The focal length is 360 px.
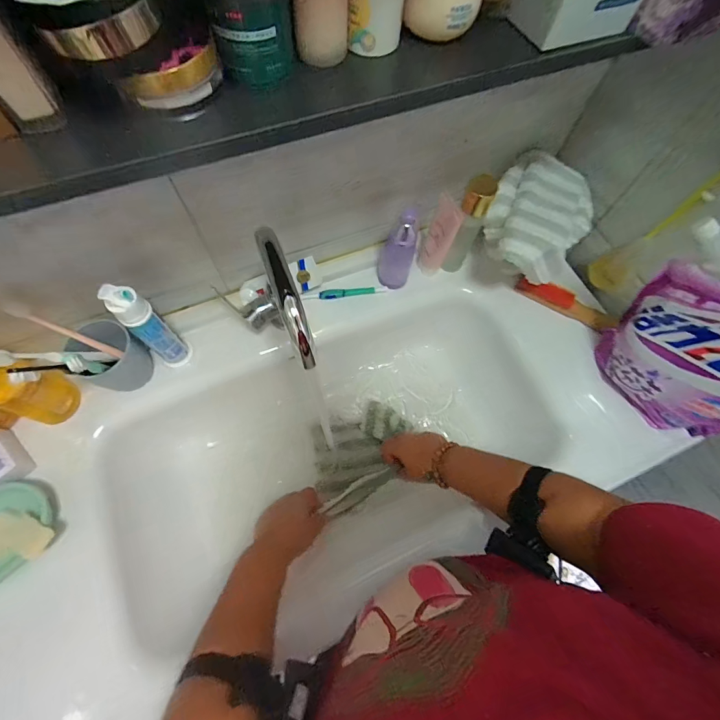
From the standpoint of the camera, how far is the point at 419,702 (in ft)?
0.696

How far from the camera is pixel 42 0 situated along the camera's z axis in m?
0.179

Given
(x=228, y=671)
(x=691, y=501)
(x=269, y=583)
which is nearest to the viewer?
(x=228, y=671)

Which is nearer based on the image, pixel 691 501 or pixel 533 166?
pixel 533 166

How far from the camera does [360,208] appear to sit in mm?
509

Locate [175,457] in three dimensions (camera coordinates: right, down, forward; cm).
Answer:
(-28.3, 15.0, 56.0)

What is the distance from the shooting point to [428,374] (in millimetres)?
696

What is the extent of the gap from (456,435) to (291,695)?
17.15 inches

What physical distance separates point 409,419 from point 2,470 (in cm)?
58.9

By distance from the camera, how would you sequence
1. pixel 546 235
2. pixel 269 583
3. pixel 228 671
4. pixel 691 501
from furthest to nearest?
pixel 691 501
pixel 546 235
pixel 269 583
pixel 228 671

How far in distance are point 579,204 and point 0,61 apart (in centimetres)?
62.8

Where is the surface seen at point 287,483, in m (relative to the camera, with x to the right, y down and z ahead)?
(-0.126, 0.214, 0.629)

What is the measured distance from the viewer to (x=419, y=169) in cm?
50.2

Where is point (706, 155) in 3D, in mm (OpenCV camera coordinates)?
(420, -248, 442)

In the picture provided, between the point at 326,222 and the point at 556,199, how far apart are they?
0.339m

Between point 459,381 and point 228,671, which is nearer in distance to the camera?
point 228,671

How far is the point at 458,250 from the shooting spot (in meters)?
0.621

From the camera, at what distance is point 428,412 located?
26.82 inches

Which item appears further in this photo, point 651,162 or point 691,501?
point 691,501

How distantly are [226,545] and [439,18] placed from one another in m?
0.673

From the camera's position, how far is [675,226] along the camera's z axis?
19.42 inches

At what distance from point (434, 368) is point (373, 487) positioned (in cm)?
24.5

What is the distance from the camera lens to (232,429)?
618mm
